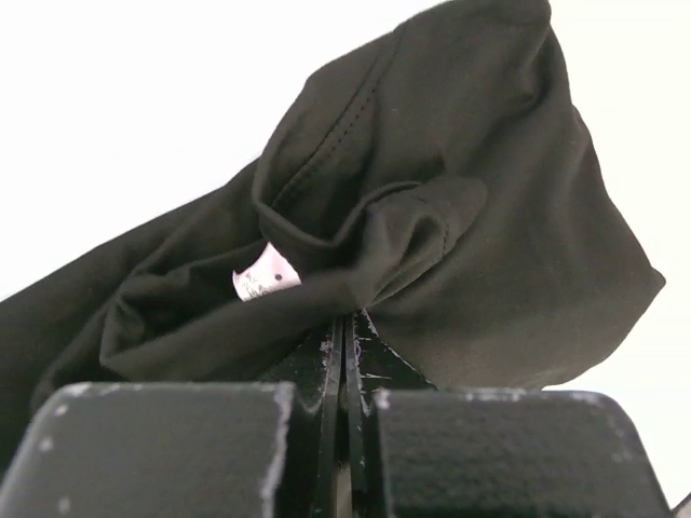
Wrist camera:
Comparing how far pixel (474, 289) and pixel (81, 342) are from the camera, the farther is pixel (474, 289).
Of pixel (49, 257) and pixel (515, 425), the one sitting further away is pixel (49, 257).
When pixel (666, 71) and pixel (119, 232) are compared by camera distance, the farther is pixel (666, 71).
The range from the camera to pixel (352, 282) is 125 millimetres.
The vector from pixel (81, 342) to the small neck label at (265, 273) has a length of 61 millimetres.
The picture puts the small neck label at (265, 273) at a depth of 139 millimetres.
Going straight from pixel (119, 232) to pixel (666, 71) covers 249 millimetres.
